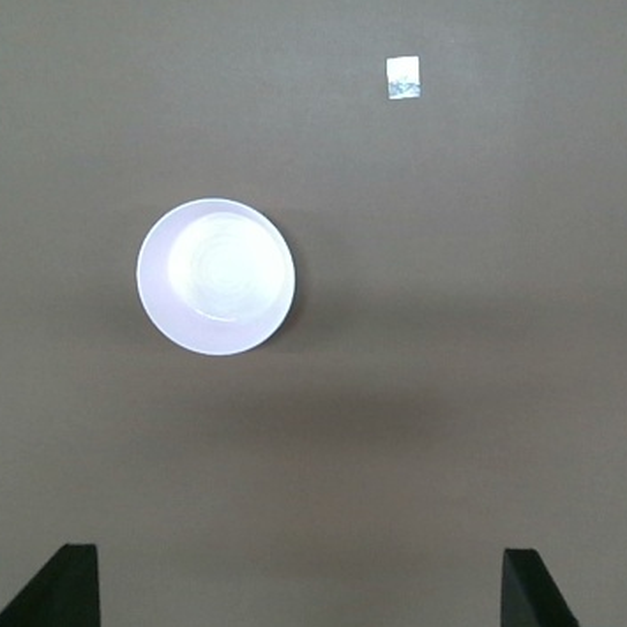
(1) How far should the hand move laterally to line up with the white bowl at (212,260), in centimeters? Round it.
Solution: 10 centimeters left
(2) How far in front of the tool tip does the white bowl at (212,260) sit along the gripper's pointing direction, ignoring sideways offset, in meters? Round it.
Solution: ~0.39 meters
